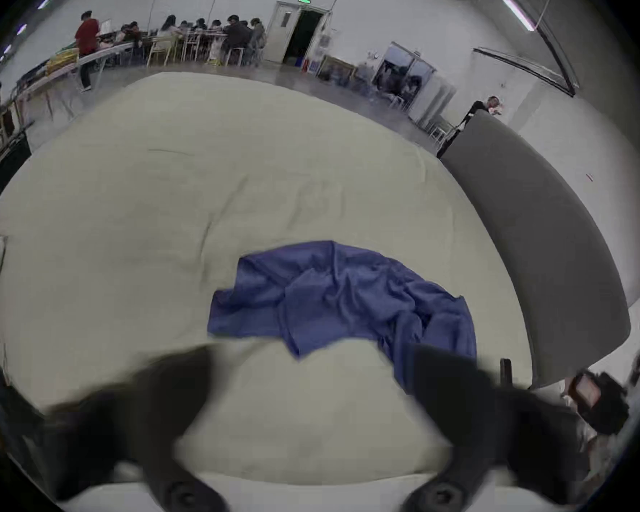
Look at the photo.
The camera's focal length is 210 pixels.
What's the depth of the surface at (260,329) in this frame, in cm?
24.0 centimeters
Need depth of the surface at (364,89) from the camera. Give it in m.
4.392 meters
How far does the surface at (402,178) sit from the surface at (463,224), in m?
0.321 meters
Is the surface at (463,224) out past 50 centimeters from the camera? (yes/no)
Yes
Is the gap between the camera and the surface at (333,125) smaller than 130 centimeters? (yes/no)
Yes
